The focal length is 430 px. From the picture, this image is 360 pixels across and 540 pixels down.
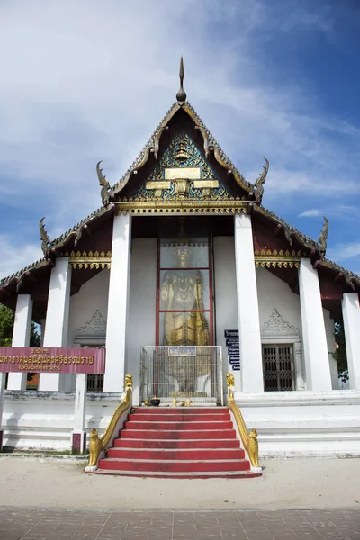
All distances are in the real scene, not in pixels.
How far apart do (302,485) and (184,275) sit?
21.5ft

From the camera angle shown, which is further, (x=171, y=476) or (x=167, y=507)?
(x=171, y=476)

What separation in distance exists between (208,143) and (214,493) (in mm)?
7763

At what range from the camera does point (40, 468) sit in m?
6.70

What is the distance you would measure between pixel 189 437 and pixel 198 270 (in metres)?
5.08

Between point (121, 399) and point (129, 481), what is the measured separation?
7.83 ft

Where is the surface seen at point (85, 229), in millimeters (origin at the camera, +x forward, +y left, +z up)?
(10109, 2211, 933)

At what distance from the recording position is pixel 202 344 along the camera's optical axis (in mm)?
10922

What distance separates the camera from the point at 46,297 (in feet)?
33.7

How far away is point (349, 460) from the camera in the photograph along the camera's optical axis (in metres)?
7.52

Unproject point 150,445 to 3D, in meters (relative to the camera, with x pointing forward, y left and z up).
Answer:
(7.11, 0.48, -2.88)

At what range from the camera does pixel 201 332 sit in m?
11.0

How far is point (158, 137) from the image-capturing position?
1051 centimetres

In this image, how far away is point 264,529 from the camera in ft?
13.2

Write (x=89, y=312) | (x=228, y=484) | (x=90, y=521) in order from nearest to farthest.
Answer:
(x=90, y=521) → (x=228, y=484) → (x=89, y=312)

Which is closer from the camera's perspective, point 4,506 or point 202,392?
point 4,506

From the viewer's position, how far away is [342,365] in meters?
14.9

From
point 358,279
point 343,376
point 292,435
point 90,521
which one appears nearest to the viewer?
point 90,521

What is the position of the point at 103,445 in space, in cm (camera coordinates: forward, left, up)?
(674, 118, -273)

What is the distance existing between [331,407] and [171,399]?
3440mm

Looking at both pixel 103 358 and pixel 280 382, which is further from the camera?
pixel 280 382

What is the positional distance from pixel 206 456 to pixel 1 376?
4034 millimetres

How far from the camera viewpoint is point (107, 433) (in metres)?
6.93
